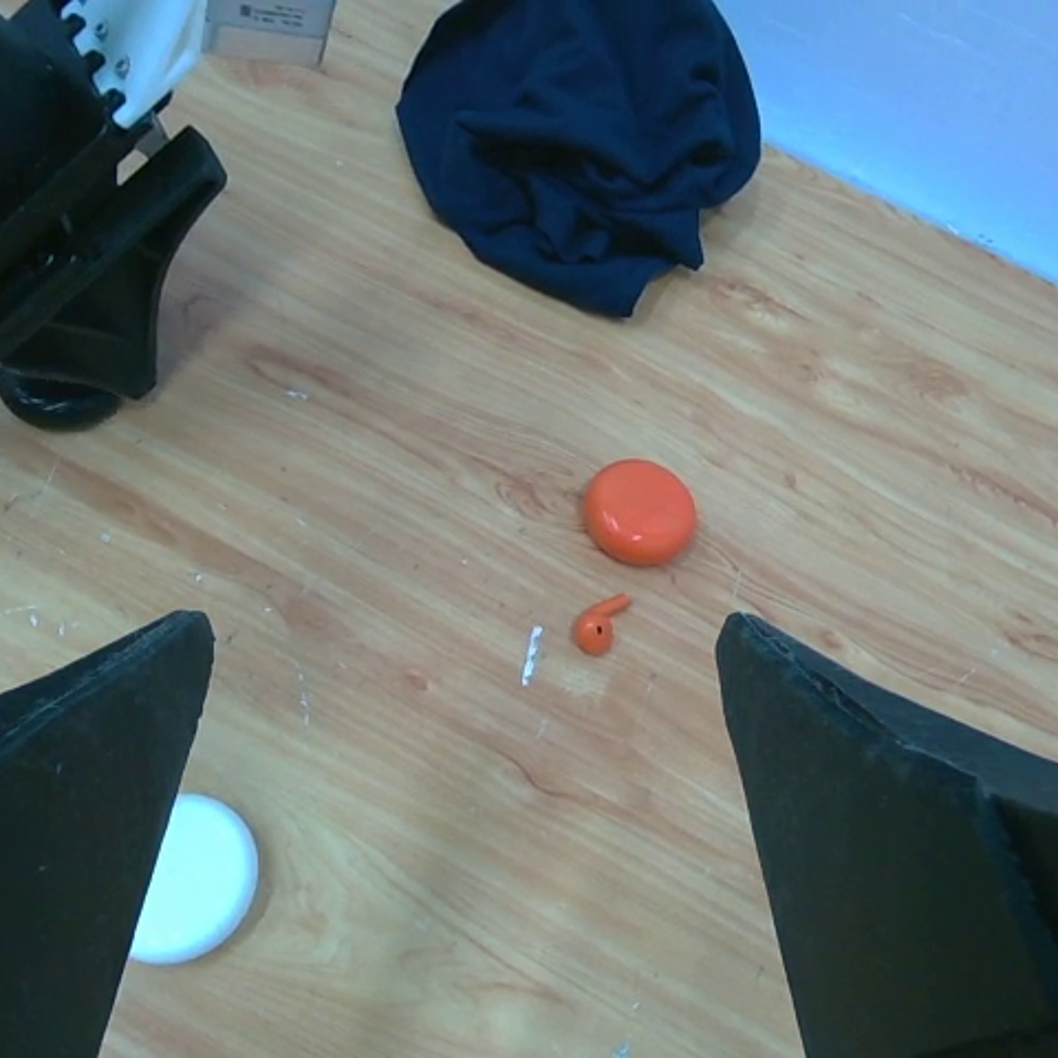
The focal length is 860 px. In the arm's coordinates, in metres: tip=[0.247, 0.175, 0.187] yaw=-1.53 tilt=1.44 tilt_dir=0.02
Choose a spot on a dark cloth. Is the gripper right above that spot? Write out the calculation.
Dark cloth: pixel (576, 131)
Going straight down, the gripper lands at: (376, 852)
Offset right in the image ≈ 0.065 m
Offset up in the image ≈ 0.327 m
Image right, in the arm's axes = (cos(yaw), sin(yaw)) = (cos(-1.53), sin(-1.53)) = (0.041, -0.999)
Image up, in the arm's axes = (-sin(yaw), cos(yaw)) = (0.999, 0.041)
Move = offset right × image right + offset up × image up = 0.065 × (0.041, -0.999) + 0.327 × (0.999, 0.041) = (0.329, -0.052) m
Goal = tip + move = (0.247, 0.175) + (0.329, -0.052) = (0.576, 0.123) m
Distance to move = √(0.329² + (-0.052)²) = 0.333 m
Lined up (within 0.02 m)? 0.333 ≥ 0.02, so no
